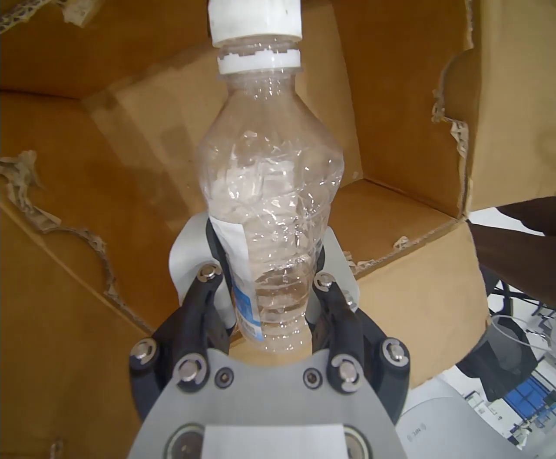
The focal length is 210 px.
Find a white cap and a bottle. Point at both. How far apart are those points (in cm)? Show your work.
White cap: pixel (253, 22), depth ~ 6.3 cm
Bottle: pixel (269, 173), depth ~ 7.7 cm
Gap across the image ~ 4.7 cm
Depth gap = 7.7 - 6.3 = 1.4 cm
Total distance = sqrt(gap across the image**2 + depth gap**2) = sqrt(4.7**2 + 1.4**2) = 4.9 cm
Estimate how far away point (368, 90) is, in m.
0.228
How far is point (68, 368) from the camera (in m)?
0.104
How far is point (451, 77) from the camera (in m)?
0.144
